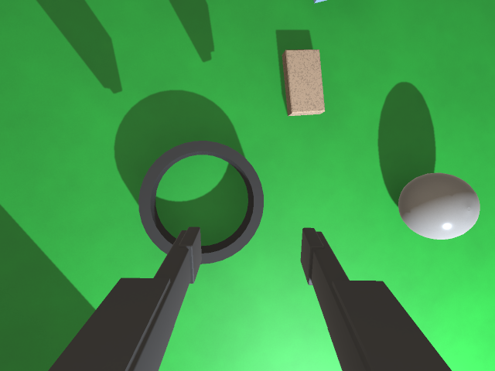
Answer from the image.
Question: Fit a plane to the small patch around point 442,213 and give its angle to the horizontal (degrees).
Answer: 37

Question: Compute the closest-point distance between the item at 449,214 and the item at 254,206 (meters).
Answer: 0.122

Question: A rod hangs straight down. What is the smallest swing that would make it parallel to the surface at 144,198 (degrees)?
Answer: 90

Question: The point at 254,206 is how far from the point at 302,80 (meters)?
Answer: 0.114

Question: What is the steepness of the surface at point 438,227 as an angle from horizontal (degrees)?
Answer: 51

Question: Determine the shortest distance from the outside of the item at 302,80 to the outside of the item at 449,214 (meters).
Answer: 0.097

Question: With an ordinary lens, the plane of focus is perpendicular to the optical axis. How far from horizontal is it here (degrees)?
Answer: 10

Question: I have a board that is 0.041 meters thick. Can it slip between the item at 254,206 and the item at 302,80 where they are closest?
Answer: yes

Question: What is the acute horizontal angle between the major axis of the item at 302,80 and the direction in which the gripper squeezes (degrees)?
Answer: 84

